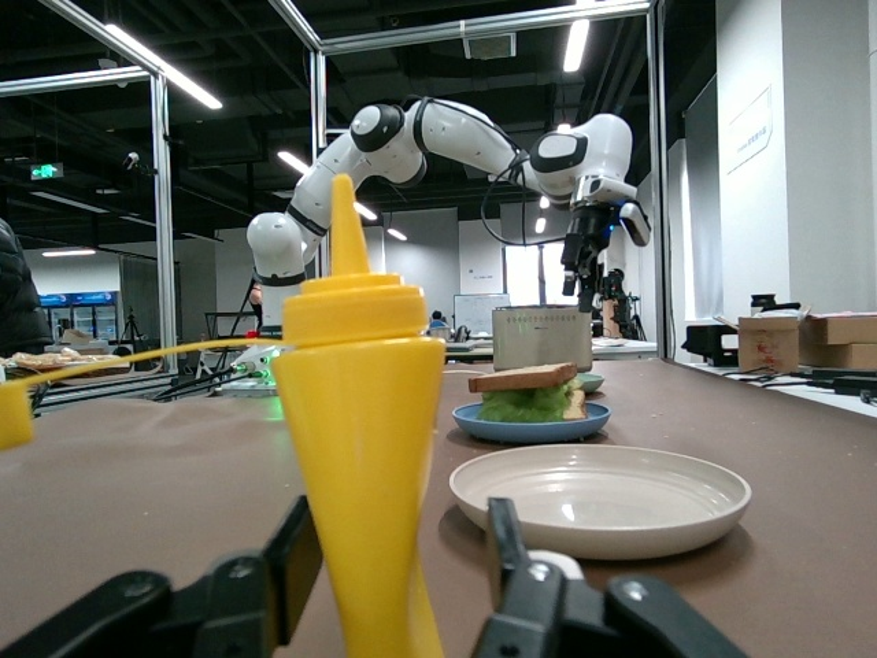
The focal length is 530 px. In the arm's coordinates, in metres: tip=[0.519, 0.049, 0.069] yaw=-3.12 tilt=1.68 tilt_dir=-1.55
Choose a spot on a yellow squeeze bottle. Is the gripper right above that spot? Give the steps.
Yellow squeeze bottle: at (361, 376)
Spot straight below the gripper: below the image
Error right in the image ≈ -0.005 m
Error up in the image ≈ -0.048 m, after correcting for the viewing angle (in raw pixels, the point is above the landing spot)
Image right, in the arm's axes = (cos(yaw), sin(yaw)) = (cos(-3.12), sin(-3.12)) = (-1.000, -0.022)
Image up, in the arm's axes = (-sin(yaw), cos(yaw)) = (0.022, -1.000)
Move = error right · image right + error up · image up = -0.005 · (-1.000, -0.022) + (-0.048) · (0.022, -1.000) = (0.004, 0.048) m
New position = tip + move = (0.519, 0.049) + (0.004, 0.048) = (0.523, 0.097) m
Distance to move = √(0.004² + 0.048²) = 0.048 m
Lined up (within 0.02 m)? 0.048 ≥ 0.02, so no
